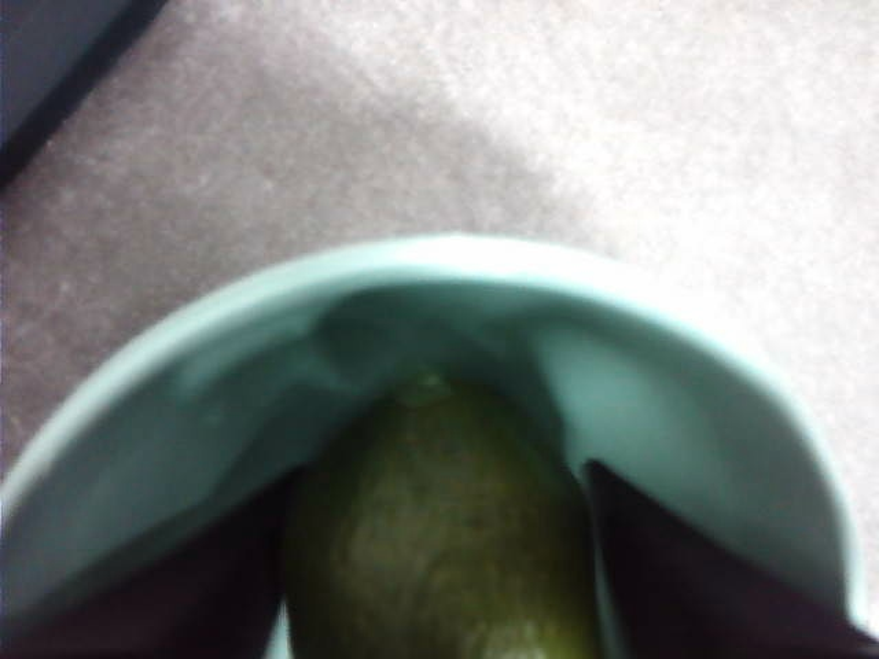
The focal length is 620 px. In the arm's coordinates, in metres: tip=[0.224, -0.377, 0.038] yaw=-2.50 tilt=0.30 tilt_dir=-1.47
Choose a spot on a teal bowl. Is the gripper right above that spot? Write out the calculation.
Teal bowl: at (646, 385)
Where the gripper would land: (455, 479)
Gap right in the picture ≈ 0.031 m
Gap up in the picture ≈ 0.022 m
Picture right, in the arm's axes = (cos(yaw), sin(yaw)) = (cos(-2.50), sin(-2.50)) = (-0.801, -0.598)
Picture up, in the arm's axes = (-sin(yaw), cos(yaw)) = (0.598, -0.801)
Move = gap right · picture right + gap up · picture up = 0.031 · (-0.801, -0.598) + 0.022 · (0.598, -0.801) = (-0.012, -0.036) m
Goal = tip + move = (0.224, -0.377) + (-0.012, -0.036) = (0.212, -0.413) m
Distance to move = √((-0.012)² + (-0.036)²) = 0.038 m
Lined up (within 0.02 m)? 0.038 ≥ 0.02, so no
